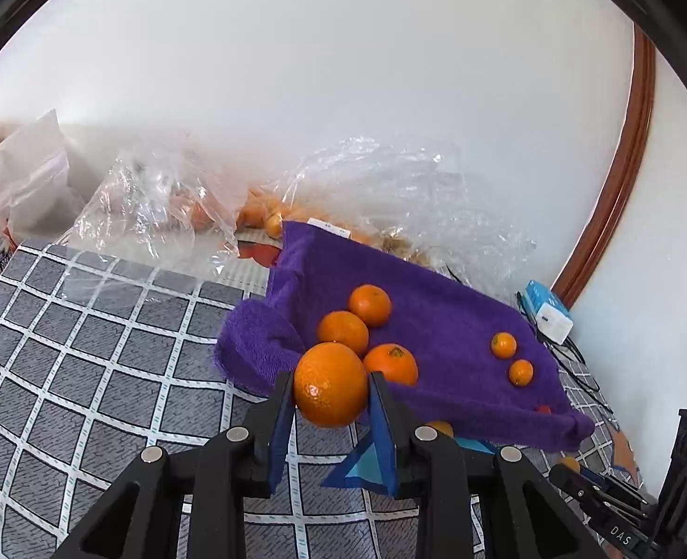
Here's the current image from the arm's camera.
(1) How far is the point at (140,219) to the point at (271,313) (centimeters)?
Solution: Around 17.4 cm.
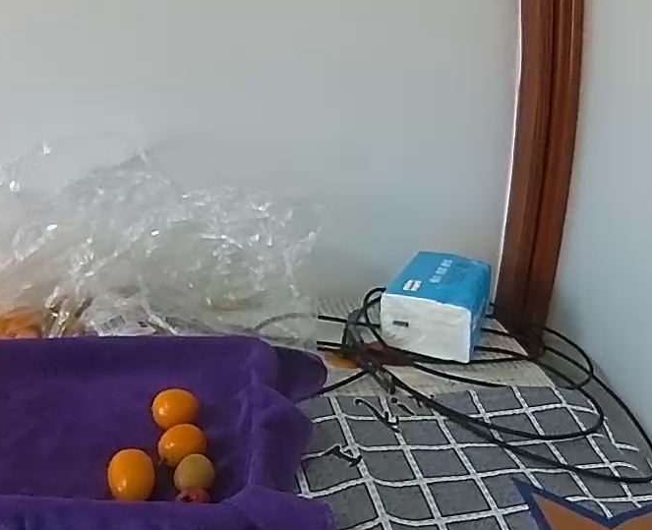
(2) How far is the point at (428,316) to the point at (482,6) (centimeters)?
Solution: Around 36.8 cm.
